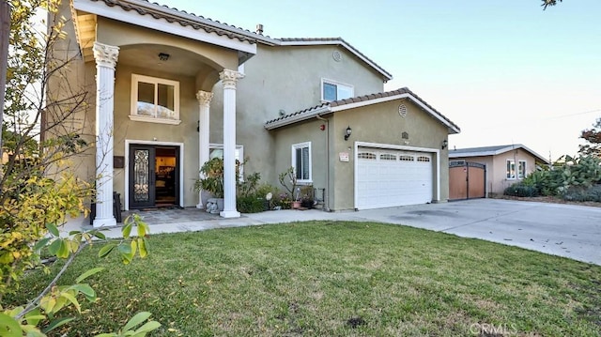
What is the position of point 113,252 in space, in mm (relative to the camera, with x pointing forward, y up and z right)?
(4770, -1306, -2896)

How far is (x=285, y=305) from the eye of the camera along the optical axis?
2.97 metres

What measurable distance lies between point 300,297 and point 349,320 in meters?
0.65

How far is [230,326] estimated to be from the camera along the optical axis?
2572 millimetres

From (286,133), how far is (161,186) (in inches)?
200

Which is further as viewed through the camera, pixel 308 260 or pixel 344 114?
pixel 344 114

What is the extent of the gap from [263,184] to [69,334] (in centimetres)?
955

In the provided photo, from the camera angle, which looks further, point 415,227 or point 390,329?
point 415,227

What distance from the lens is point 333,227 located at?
7.05 meters

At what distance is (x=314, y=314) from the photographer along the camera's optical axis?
2797 mm

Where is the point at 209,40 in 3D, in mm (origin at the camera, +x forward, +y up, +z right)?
(7859, 3253, -2308)

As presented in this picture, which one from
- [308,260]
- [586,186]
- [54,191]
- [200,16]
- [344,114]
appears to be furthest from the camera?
[586,186]

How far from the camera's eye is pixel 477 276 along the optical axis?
3.81m

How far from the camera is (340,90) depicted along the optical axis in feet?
48.4

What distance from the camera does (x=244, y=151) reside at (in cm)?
1194

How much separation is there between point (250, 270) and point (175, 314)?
50.7 inches

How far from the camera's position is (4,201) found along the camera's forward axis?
213cm

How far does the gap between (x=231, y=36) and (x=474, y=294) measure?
780 cm

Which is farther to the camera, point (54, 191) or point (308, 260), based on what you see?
point (308, 260)

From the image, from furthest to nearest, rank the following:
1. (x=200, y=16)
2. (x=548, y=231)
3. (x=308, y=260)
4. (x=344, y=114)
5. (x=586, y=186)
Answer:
(x=586, y=186), (x=344, y=114), (x=200, y=16), (x=548, y=231), (x=308, y=260)

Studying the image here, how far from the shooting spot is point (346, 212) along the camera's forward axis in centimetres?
985

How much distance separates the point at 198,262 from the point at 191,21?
20.4 feet

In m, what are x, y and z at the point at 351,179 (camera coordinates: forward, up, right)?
(10.23, -0.37, 1.70)
